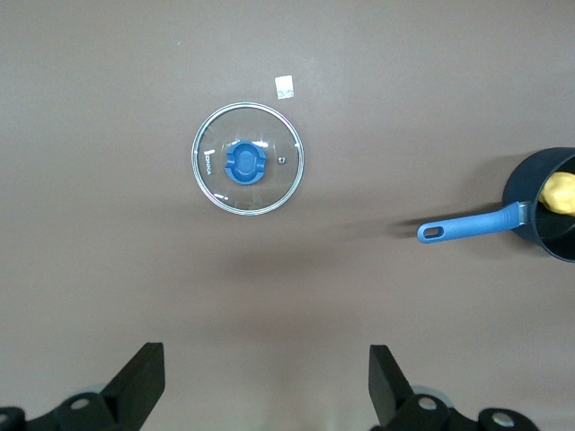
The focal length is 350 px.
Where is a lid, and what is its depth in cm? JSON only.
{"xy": [249, 159], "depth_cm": 49.7}
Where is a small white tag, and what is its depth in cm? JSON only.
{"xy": [285, 86], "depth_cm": 51.1}
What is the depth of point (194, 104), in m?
0.514
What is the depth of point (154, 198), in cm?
54.9
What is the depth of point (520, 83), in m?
0.519
